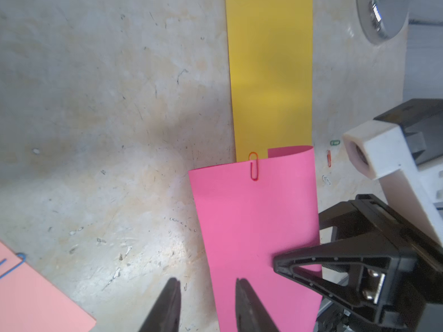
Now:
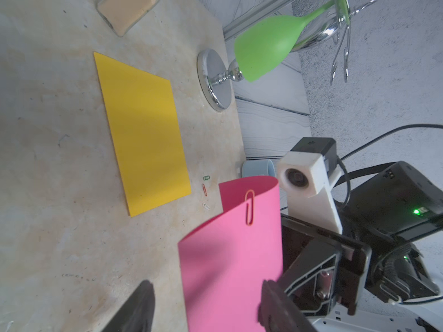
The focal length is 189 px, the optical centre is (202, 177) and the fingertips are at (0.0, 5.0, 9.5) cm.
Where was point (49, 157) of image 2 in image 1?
[168, 94]
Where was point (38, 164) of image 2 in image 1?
[158, 100]
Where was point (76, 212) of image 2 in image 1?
[186, 159]
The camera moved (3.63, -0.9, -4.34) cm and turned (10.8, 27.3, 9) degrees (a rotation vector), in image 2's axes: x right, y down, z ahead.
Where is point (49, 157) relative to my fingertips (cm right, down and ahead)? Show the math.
Same point in image 1: (168, 94)
Lens distortion: small, but non-square pixels can throw off triangulation
Depth ≈ 19.1 cm
Right of the camera = (x − centre x) × depth ÷ focal length = (49 − 202) × 19.1 ÷ 189 = -15.5 cm
Down from the camera = (y − centre y) × depth ÷ focal length = (157 − 177) × 19.1 ÷ 189 = -2.0 cm
Offset = (right, down, depth) − fingertips = (-15.5, -2.0, 19.1) − (0.0, 5.0, 9.5) = (-15.5, -7.0, 9.6) cm
If I closed now, would that point be between the fingertips? no
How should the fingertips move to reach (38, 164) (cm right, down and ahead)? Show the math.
Same point in image 1: (158, 100)
Lens distortion: small, but non-square pixels can throw off triangulation
Depth ≈ 18.3 cm
Right of the camera = (x − centre x) × depth ÷ focal length = (38 − 202) × 18.3 ÷ 189 = -15.9 cm
Down from the camera = (y − centre y) × depth ÷ focal length = (164 − 177) × 18.3 ÷ 189 = -1.3 cm
Offset = (right, down, depth) − fingertips = (-15.9, -1.3, 18.3) − (0.0, 5.0, 9.5) = (-15.9, -6.3, 8.8) cm
If I closed now, would that point be between the fingertips? no
